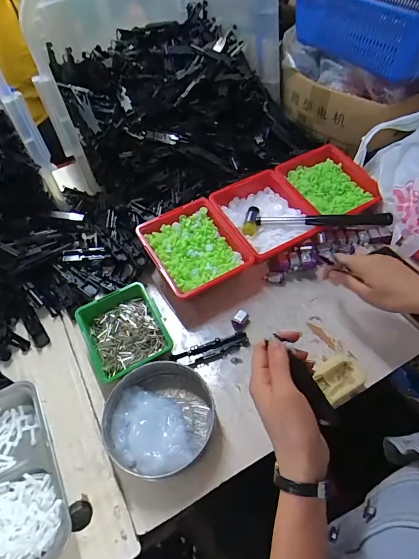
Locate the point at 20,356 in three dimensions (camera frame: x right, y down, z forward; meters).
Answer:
(-0.300, 0.122, 0.546)

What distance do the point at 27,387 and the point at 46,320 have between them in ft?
0.470

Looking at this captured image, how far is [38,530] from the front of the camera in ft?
1.194

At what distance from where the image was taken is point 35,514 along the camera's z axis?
0.375 metres

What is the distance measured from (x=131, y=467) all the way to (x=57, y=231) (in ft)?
1.422

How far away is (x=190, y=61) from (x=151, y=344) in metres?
0.686

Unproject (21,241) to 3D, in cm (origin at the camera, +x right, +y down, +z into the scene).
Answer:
(-32.9, -6.7, 60.9)

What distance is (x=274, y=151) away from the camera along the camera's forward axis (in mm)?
776

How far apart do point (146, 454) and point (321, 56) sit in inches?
32.52

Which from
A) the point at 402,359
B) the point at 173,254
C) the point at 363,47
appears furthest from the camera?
the point at 363,47

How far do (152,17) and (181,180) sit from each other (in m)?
0.656

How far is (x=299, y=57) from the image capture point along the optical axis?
0.793 metres

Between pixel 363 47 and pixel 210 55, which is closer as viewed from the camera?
pixel 363 47

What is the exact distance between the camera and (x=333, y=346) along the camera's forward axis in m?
0.511

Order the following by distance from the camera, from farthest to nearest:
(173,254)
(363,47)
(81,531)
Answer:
(363,47) → (173,254) → (81,531)

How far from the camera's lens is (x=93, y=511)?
40.4 centimetres

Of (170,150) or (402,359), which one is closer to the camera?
(402,359)

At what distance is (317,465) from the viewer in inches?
11.40

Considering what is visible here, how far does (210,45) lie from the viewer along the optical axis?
86.4cm

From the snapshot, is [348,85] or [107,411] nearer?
[107,411]

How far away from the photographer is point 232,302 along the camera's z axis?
598 mm

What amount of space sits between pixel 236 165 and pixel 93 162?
29.2 cm

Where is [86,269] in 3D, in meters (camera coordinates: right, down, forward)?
(-0.226, -0.019, 0.634)
